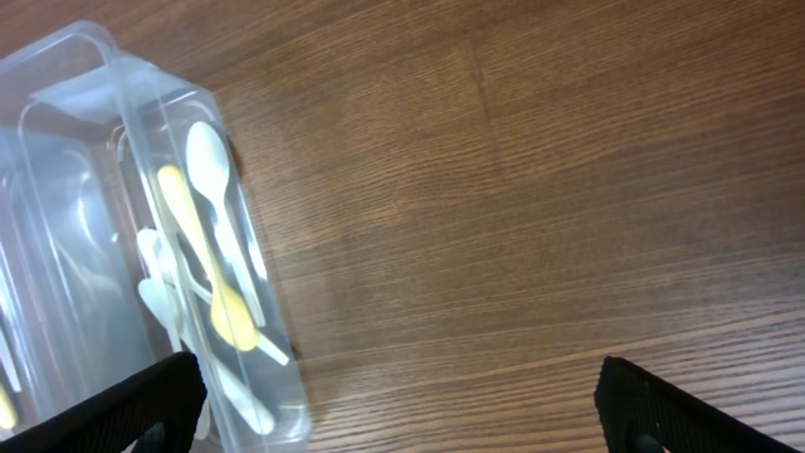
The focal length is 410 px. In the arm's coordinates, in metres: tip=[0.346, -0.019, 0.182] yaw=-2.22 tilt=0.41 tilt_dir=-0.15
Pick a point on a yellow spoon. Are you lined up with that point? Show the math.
Yellow spoon: at (230, 312)
Where the gripper would land: (457, 255)
Offset right in the image ≈ -0.178 m
Offset up in the image ≈ -0.052 m
Image right, in the arm's axes = (cos(yaw), sin(yaw)) = (cos(-2.22), sin(-2.22)) = (-0.605, -0.797)
Image up, in the arm's axes = (-sin(yaw), cos(yaw)) = (0.797, -0.605)
Move = offset right × image right + offset up × image up = -0.178 × (-0.605, -0.797) + (-0.052) × (0.797, -0.605) = (0.066, 0.173) m
New position = tip + move = (0.346, -0.019) + (0.066, 0.173) = (0.412, 0.154) m
Distance to move = √(0.066² + 0.173²) = 0.185 m
Lined up (within 0.02 m)? 0.185 ≥ 0.02, so no
